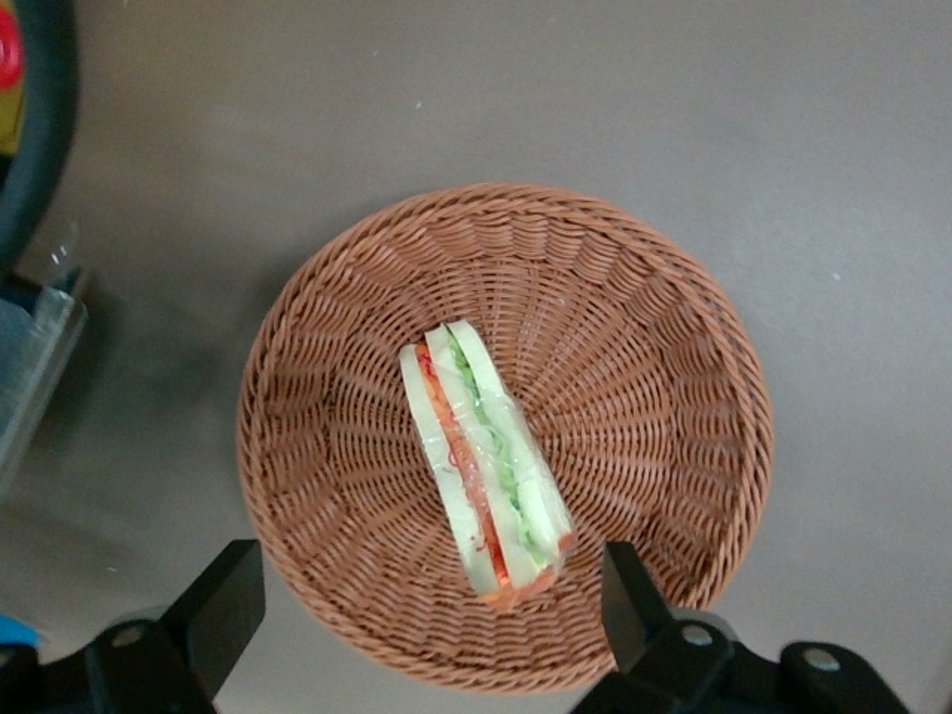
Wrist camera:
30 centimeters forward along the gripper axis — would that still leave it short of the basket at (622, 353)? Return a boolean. False
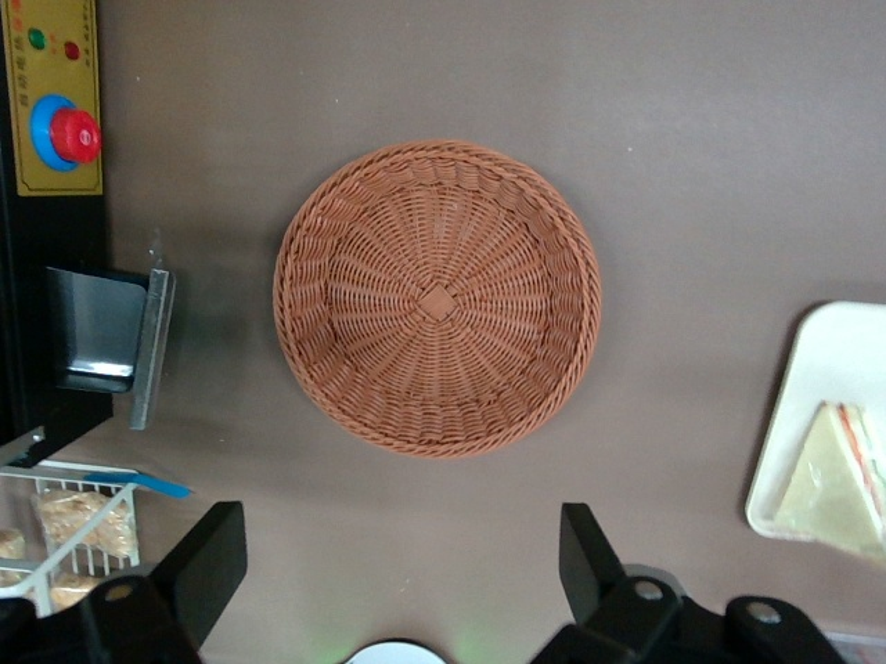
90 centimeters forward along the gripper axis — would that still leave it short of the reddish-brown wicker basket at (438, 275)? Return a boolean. False
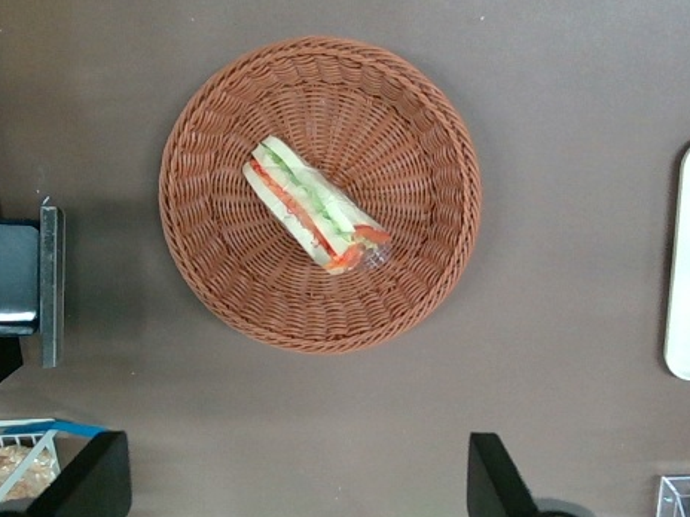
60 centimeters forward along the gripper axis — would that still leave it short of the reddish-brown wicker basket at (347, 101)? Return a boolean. False
